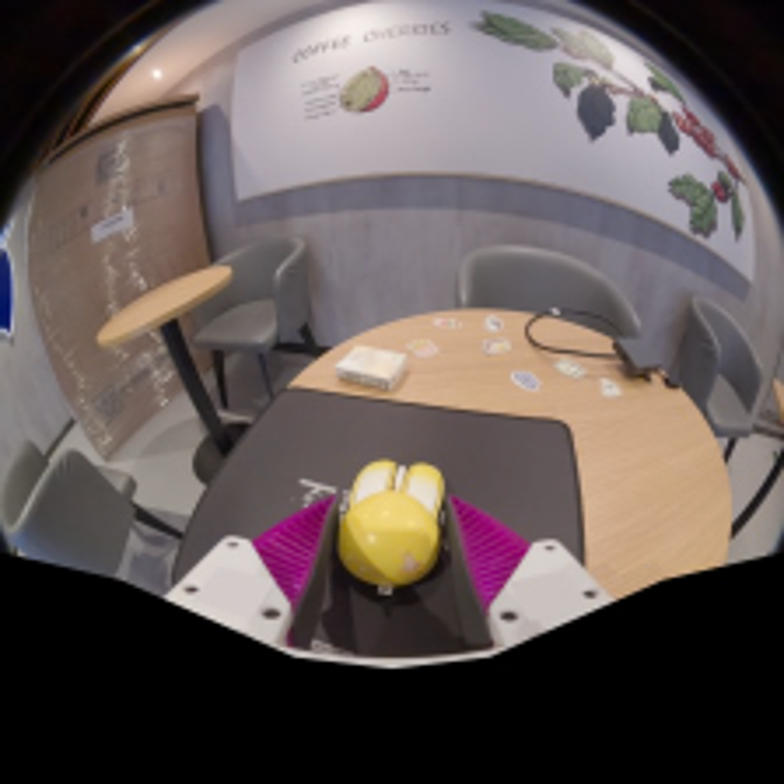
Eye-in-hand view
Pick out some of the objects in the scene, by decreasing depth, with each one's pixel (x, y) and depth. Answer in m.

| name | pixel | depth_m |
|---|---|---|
| gray chair | [264, 302] | 1.570 |
| gray chair | [519, 278] | 0.978 |
| small paper sticker | [498, 344] | 0.385 |
| small paper sticker | [425, 348] | 0.384 |
| small paper sticker | [568, 369] | 0.335 |
| small paper sticker | [526, 379] | 0.323 |
| white box | [376, 369] | 0.318 |
| small paper sticker | [607, 386] | 0.305 |
| black desk mat | [523, 470] | 0.223 |

